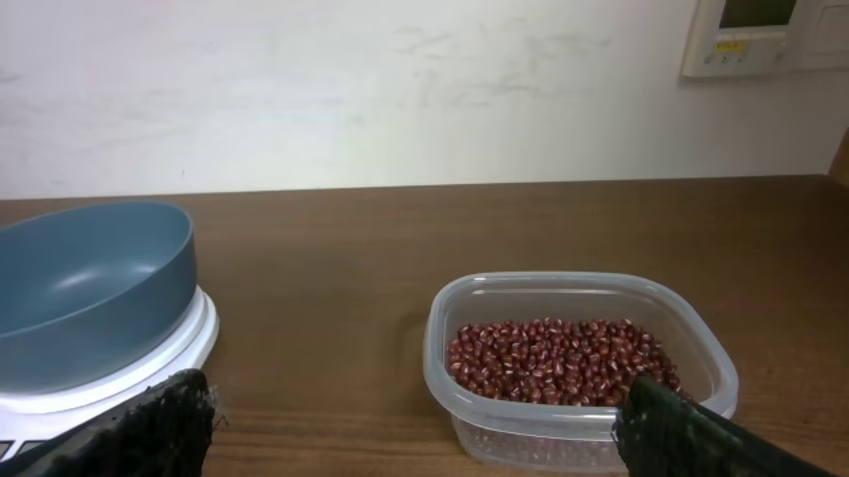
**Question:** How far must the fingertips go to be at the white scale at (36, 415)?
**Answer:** 31.3 centimetres

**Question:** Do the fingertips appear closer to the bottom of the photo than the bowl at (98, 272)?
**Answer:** yes

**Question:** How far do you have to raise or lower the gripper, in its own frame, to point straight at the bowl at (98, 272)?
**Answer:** 10.5 centimetres down

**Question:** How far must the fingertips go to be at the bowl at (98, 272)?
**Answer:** 38.1 centimetres

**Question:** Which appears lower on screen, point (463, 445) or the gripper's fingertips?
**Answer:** point (463, 445)

